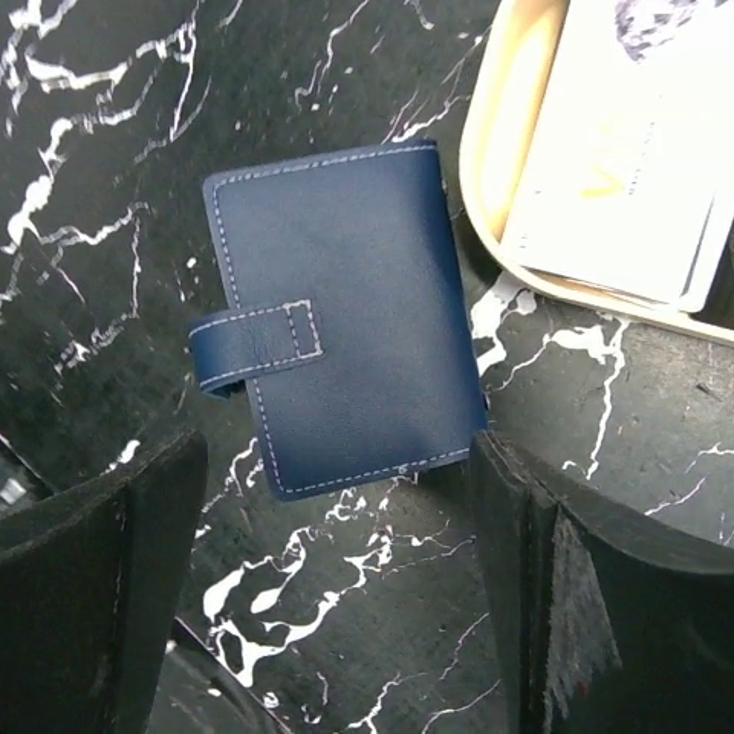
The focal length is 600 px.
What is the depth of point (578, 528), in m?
0.083
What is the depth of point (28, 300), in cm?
24.2
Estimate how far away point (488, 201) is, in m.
0.185
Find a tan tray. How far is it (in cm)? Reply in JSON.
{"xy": [516, 64], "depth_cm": 17.8}
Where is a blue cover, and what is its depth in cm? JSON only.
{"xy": [343, 332], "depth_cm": 18.7}
